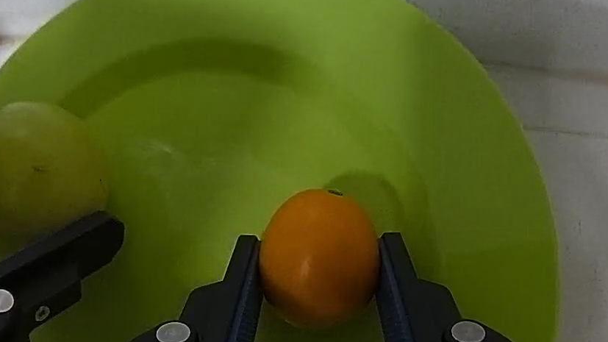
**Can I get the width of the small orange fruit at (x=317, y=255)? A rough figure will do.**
~30 mm

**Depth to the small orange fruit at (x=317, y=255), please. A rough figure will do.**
~107 mm

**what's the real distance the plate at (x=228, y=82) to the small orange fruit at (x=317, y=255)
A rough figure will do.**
~76 mm

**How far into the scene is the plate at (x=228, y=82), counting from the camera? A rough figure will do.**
~158 mm

